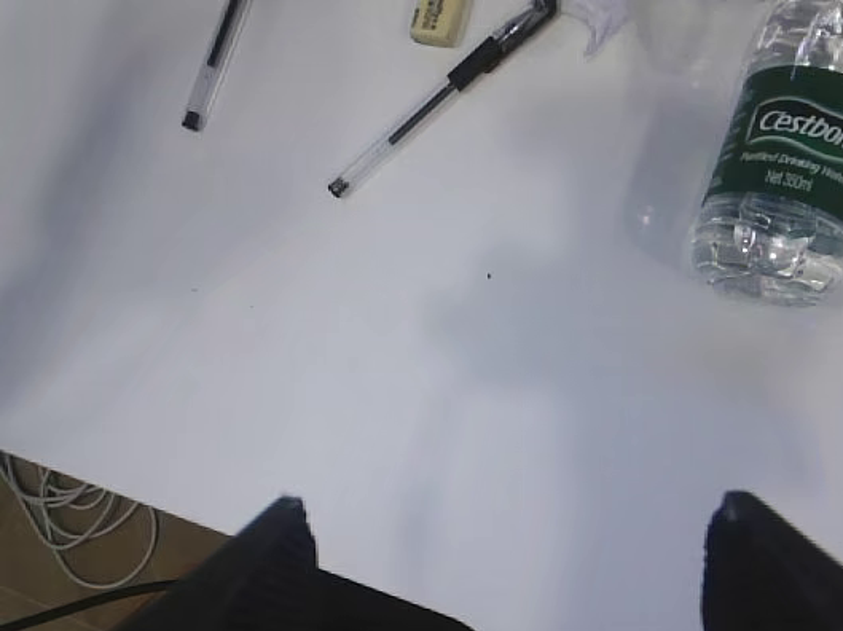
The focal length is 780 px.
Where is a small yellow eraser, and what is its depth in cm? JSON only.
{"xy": [437, 24], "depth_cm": 39.7}
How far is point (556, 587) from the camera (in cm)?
35.0
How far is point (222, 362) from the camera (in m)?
0.408
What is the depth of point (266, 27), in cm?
43.5
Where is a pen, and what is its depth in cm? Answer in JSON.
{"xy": [214, 64], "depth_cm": 43.6}
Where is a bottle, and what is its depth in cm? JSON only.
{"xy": [788, 187], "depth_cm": 29.6}
